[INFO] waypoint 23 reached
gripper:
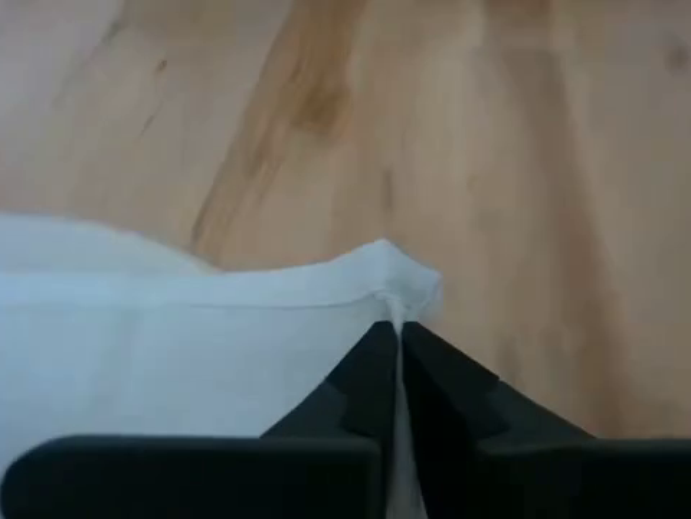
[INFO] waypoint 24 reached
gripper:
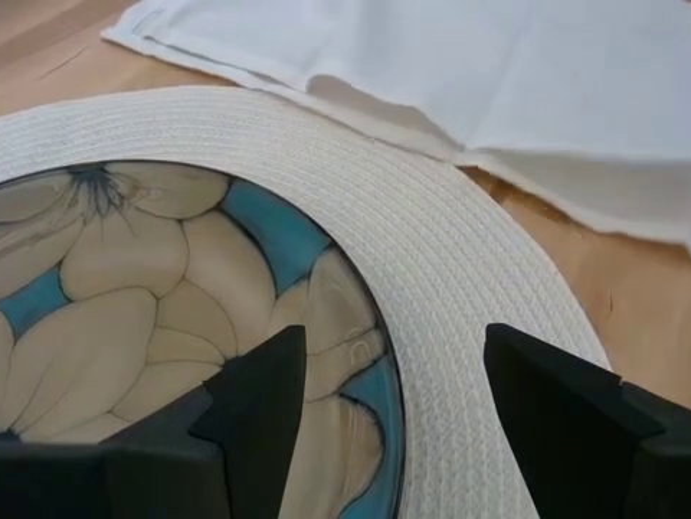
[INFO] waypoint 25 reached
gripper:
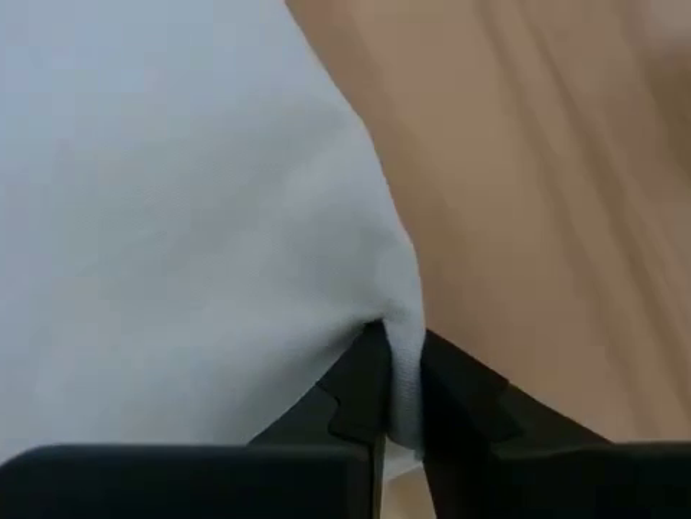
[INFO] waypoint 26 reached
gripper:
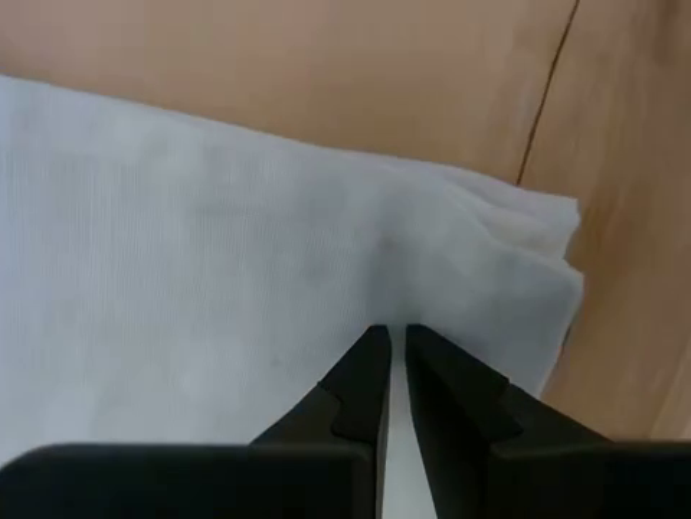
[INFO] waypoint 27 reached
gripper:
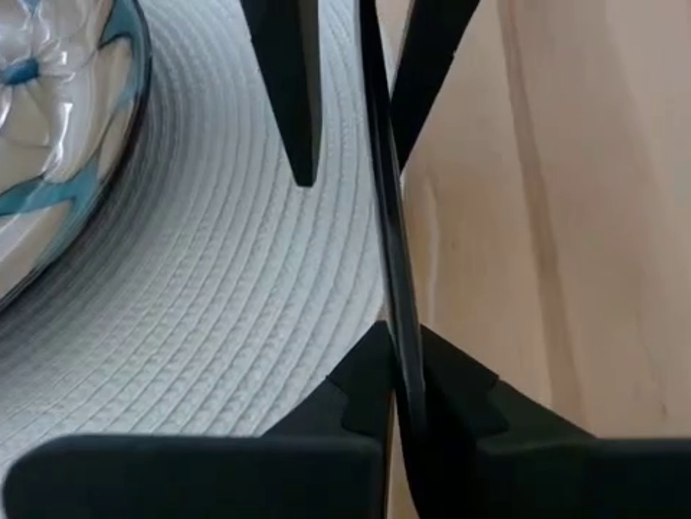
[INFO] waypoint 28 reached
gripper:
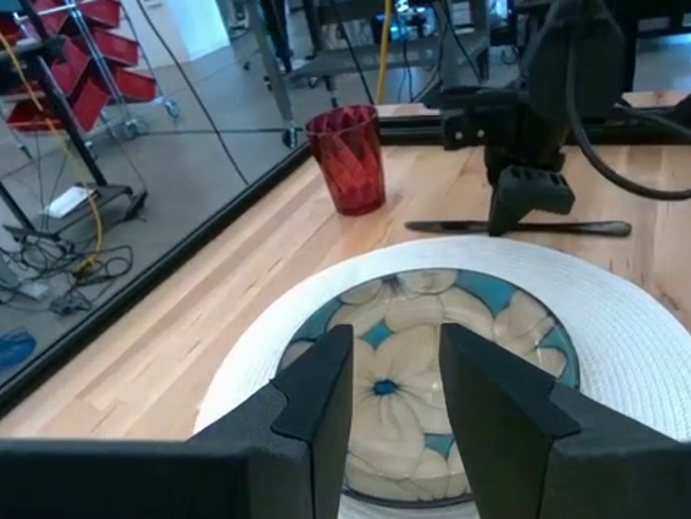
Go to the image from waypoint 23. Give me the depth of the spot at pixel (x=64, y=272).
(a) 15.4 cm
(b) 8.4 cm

(a)

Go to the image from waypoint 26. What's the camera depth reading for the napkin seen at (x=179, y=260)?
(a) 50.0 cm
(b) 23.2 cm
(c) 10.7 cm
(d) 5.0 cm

(c)

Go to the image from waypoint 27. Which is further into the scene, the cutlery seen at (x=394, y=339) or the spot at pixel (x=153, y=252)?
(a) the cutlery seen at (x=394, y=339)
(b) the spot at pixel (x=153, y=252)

(b)

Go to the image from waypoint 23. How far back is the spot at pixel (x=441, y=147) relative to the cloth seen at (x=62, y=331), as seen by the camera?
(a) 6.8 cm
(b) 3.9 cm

(b)

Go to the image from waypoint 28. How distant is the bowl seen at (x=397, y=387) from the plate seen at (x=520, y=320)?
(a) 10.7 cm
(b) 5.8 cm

(a)

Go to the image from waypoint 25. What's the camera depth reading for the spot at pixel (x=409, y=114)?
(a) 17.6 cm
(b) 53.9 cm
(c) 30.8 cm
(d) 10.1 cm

(d)

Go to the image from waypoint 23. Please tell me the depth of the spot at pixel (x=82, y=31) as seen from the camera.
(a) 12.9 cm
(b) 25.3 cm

(b)

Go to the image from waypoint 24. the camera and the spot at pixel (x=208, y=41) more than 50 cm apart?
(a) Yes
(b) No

(b)

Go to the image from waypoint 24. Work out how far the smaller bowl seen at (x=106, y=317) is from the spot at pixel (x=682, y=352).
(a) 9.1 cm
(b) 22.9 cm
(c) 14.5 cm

(b)

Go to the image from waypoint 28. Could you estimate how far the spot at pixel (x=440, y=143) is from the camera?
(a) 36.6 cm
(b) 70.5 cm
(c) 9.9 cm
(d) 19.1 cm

(b)

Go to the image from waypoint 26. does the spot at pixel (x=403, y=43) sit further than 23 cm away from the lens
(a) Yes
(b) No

(b)

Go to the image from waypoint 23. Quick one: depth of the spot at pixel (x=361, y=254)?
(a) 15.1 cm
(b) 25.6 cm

(a)

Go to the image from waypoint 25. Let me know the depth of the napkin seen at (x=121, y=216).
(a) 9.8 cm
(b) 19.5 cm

(a)

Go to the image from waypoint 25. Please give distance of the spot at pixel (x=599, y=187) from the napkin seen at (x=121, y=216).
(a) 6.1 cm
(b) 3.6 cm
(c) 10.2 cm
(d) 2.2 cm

(c)

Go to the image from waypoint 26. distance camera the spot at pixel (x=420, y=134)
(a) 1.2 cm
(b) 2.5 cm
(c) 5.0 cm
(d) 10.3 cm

(d)

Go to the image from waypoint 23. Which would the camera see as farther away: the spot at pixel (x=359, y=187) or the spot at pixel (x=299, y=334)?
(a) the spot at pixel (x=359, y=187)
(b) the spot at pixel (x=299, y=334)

(a)

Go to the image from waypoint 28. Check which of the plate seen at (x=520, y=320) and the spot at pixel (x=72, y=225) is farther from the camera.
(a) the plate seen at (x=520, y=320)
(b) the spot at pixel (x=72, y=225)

(b)

